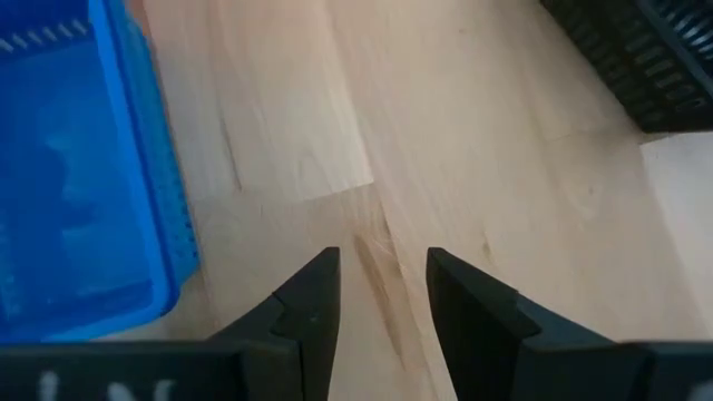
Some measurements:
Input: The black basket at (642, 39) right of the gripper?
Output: yes
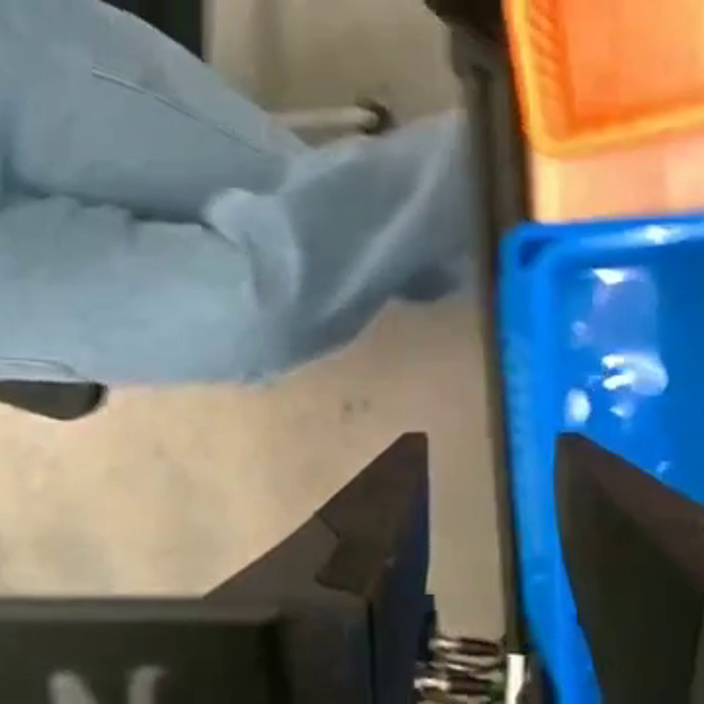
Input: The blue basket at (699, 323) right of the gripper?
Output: yes
